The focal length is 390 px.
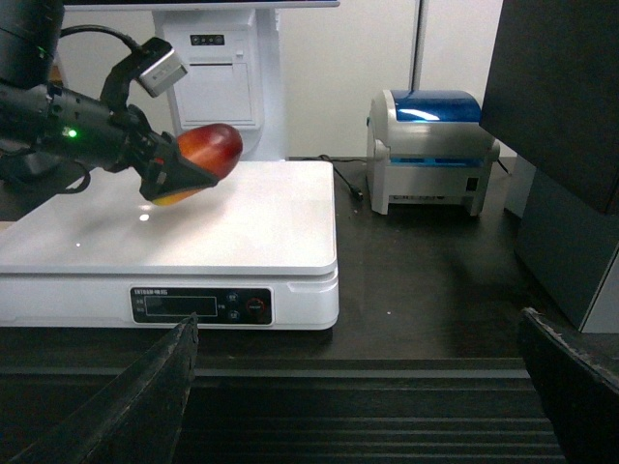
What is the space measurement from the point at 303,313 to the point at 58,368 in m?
0.239

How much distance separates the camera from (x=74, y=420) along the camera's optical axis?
0.224 feet

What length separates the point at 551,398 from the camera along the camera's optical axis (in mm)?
85

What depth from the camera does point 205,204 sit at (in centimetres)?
46.1

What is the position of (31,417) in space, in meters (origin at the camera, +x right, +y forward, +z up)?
(-0.293, 0.400, -0.183)

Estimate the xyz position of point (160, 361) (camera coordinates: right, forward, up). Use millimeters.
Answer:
(-33, 82, -26)

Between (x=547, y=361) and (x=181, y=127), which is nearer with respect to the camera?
(x=547, y=361)

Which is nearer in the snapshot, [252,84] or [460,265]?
[460,265]

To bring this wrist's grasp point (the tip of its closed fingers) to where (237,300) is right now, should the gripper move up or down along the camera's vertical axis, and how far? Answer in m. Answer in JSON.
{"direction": "down", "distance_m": 0.032}

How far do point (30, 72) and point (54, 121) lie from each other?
0.109 ft

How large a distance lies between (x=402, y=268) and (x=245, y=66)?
36.2 cm

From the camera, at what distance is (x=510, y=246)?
21.38 inches

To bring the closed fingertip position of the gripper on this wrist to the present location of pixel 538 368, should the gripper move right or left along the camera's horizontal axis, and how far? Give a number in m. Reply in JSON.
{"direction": "right", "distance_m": 0.042}

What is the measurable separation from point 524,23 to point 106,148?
40.5cm

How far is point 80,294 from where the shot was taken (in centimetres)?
36.3

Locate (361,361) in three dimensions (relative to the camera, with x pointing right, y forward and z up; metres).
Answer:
(0.044, 0.370, -0.115)

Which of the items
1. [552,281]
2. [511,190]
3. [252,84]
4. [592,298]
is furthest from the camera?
[511,190]

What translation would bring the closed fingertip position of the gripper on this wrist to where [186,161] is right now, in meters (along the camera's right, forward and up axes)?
(-0.122, 0.238, 0.092)

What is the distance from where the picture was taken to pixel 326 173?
54.3 cm

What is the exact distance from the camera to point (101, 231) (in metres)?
0.406

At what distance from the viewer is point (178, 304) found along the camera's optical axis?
35.9cm

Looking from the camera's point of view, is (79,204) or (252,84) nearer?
(79,204)

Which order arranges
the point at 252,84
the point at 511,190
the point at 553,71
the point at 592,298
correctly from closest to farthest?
the point at 553,71 < the point at 592,298 < the point at 252,84 < the point at 511,190

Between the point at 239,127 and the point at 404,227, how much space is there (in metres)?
0.300

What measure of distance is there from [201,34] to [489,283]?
507 millimetres

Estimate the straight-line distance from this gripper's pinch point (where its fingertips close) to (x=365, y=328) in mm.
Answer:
313

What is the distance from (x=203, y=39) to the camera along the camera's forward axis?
541 millimetres
